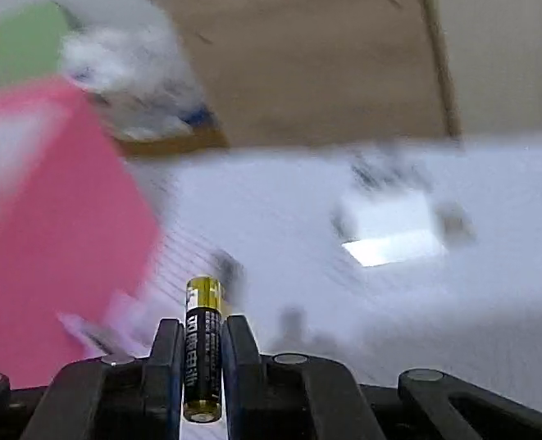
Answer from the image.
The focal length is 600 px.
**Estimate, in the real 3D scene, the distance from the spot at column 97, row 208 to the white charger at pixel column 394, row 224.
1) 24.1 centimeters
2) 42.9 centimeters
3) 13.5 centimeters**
3)

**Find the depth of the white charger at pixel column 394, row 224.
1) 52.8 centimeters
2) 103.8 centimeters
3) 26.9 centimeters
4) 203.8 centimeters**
3)

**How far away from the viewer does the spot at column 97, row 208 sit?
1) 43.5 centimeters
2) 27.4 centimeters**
2)

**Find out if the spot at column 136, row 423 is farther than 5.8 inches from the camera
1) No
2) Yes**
1)

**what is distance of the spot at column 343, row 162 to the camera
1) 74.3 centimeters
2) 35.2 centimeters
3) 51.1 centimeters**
2)

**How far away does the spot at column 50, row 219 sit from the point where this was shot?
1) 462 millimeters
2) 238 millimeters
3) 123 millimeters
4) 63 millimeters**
2)

